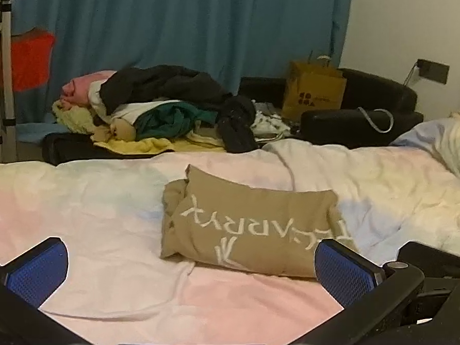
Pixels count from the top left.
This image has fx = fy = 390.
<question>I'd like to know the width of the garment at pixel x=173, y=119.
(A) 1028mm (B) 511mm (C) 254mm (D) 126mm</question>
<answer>D</answer>
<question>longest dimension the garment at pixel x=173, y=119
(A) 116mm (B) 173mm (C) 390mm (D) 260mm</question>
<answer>D</answer>
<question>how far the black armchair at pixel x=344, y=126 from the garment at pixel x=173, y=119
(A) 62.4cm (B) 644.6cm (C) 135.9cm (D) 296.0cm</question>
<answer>A</answer>
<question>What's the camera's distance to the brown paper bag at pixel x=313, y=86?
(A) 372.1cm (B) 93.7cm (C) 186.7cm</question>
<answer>C</answer>
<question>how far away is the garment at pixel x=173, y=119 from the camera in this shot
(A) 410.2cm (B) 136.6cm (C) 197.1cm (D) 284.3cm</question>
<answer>B</answer>
